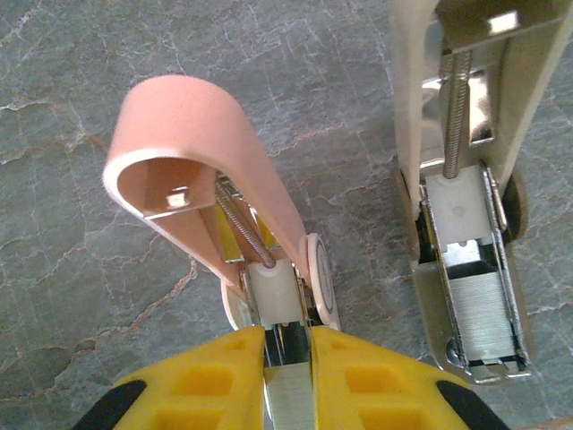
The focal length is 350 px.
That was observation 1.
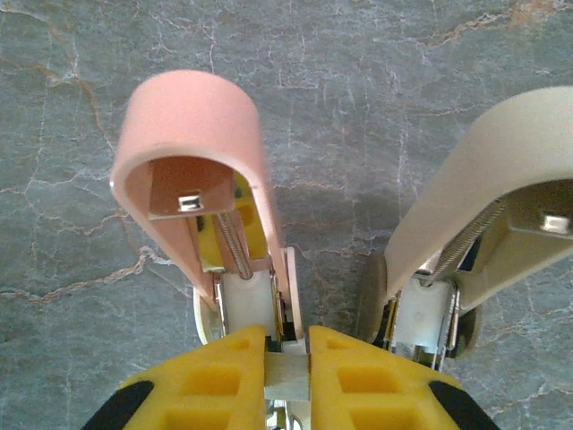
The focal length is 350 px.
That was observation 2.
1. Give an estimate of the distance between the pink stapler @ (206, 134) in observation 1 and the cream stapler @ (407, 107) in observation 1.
Close to 3.4 cm.
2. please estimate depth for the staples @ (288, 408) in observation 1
Approximately 9.1 cm.
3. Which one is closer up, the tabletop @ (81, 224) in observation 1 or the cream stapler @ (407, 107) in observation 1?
The nearer one is the cream stapler.
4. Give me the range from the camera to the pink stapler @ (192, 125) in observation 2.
About 4.6 cm from the camera.
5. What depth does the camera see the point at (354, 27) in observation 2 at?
Approximately 11.6 cm.
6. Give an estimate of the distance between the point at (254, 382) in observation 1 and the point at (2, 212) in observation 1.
Just about 14.0 cm.
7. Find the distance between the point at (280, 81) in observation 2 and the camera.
Estimated at 11.6 cm.
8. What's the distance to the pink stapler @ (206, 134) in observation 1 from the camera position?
Close to 5.2 cm.
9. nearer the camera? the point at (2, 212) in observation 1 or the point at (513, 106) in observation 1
The point at (513, 106) in observation 1 is closer to the camera.
